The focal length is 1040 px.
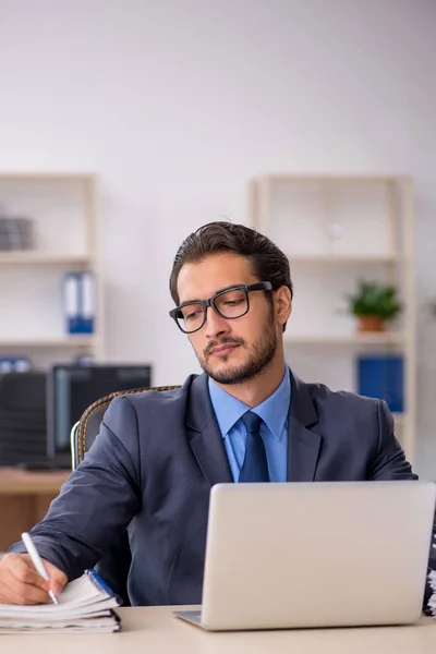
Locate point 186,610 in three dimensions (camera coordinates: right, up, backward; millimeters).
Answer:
(-46, -422, -1542)

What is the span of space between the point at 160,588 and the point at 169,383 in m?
4.11

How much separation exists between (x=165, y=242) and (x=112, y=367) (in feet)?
6.97

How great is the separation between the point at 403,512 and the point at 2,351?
4720 millimetres

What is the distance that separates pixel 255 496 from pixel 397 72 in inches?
206

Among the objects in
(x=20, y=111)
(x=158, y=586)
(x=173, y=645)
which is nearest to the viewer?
(x=173, y=645)

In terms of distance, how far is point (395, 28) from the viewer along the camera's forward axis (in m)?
6.14

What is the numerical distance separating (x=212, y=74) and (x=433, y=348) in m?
2.09

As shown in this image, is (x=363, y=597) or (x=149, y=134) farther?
(x=149, y=134)

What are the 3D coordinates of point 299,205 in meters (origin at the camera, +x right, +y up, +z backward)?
(0.47, 0.71, -6.06)

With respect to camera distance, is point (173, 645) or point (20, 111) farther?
point (20, 111)

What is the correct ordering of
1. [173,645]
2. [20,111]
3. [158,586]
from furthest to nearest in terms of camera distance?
[20,111] > [158,586] > [173,645]

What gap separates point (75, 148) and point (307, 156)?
4.42ft

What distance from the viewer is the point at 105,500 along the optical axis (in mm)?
1812

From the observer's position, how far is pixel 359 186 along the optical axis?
6113mm

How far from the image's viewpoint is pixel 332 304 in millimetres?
6059

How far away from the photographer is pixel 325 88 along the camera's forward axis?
20.0 ft

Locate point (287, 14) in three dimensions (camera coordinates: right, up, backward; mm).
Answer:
(404, 1825, -6070)

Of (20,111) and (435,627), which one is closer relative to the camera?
(435,627)

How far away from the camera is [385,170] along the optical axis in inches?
243

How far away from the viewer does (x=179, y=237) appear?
19.6 ft

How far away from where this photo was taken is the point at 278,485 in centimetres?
135

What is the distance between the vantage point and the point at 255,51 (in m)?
6.05
